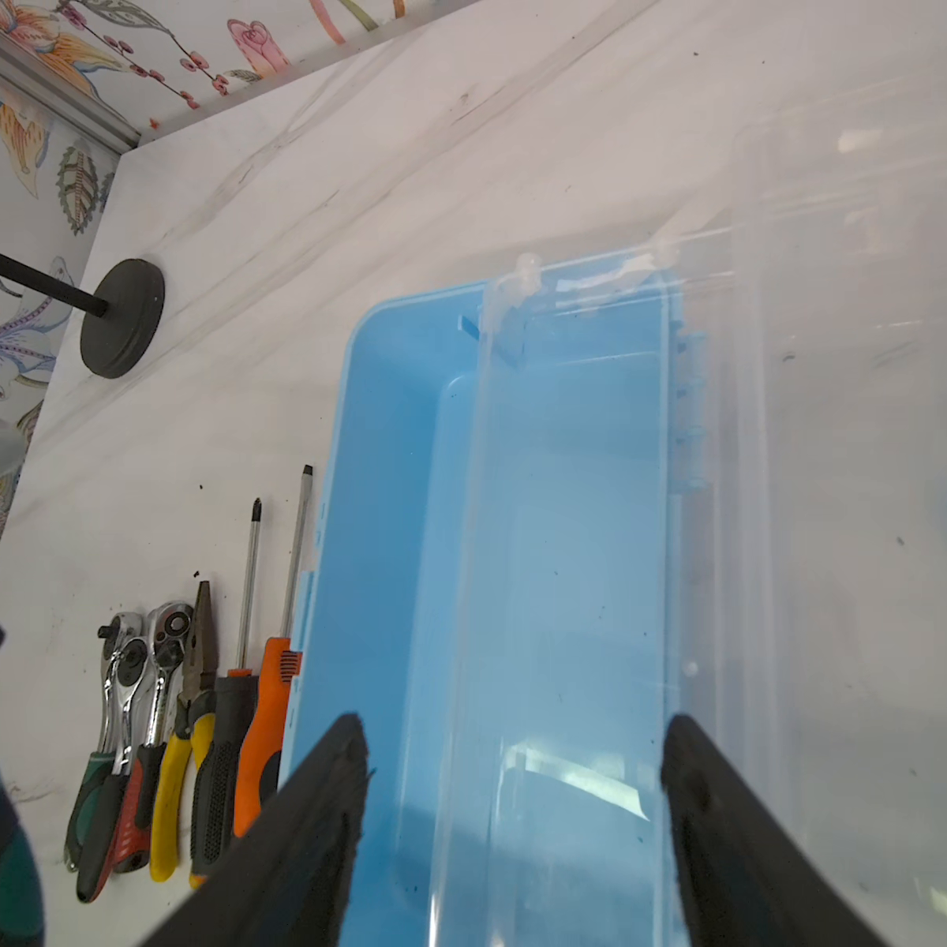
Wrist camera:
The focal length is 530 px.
(1) Measure the gap from the fingertips to the orange screwdriver near column 263, row 731. Use inches. Number only.
Solution: 10
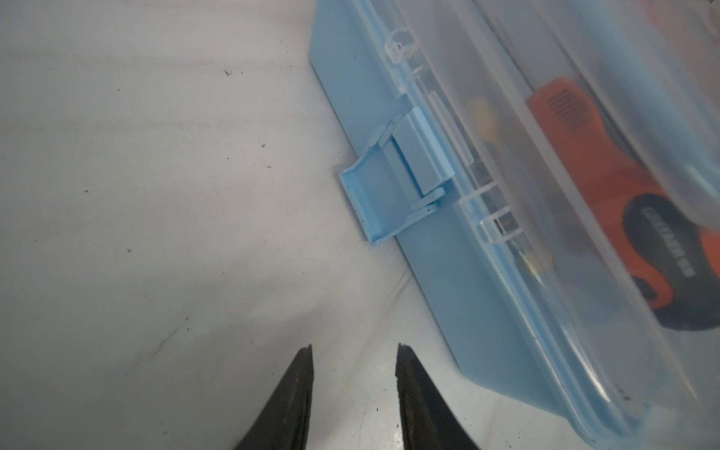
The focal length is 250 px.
(2) Measure the gap from the fingertips to the side latch. Use inches. Number only.
Solution: 3
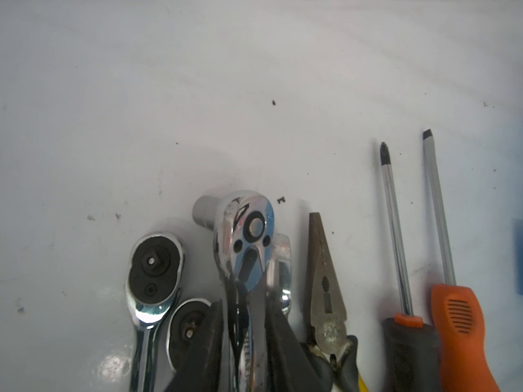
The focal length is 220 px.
(3) Measure the gap from the fingertips to the orange screwdriver near column 456, row 311. Use inches. Number only.
Solution: 5
